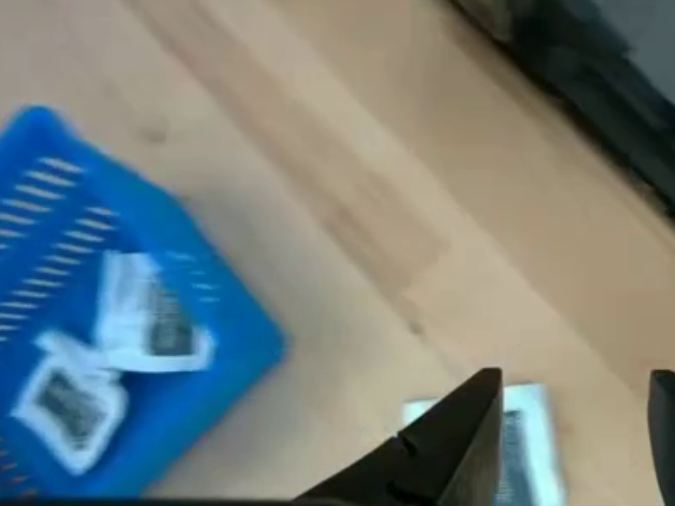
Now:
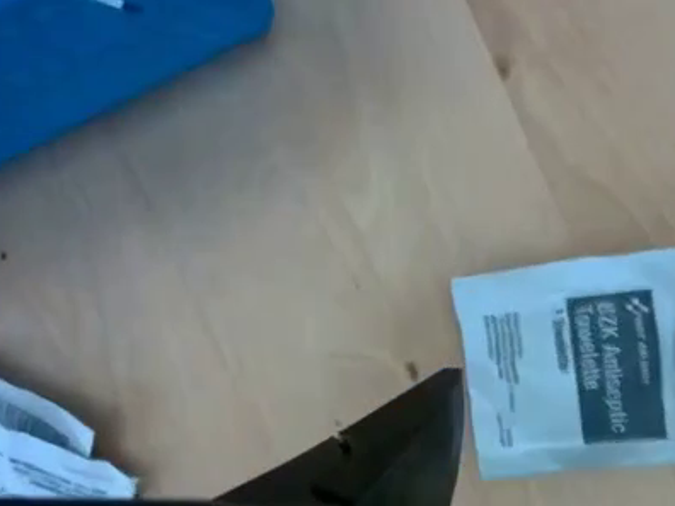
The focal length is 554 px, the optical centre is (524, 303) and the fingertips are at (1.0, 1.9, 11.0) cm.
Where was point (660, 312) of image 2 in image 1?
[524, 425]
